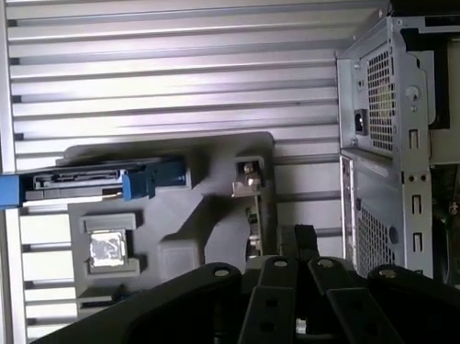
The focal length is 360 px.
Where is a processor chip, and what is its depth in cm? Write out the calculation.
Location: (106, 243)
Endpoints: (89, 249), (125, 247)
Apparent span = √((125 - 89)² + (249 - 247)²) = 36 px
True span ≈ 3.6 cm
Depth = focal length × true span / apparent span = 360 × 3.6 / 36 = 36.0 cm
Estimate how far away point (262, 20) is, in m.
0.38
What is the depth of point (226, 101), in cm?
38.0
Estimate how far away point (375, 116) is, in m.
0.30
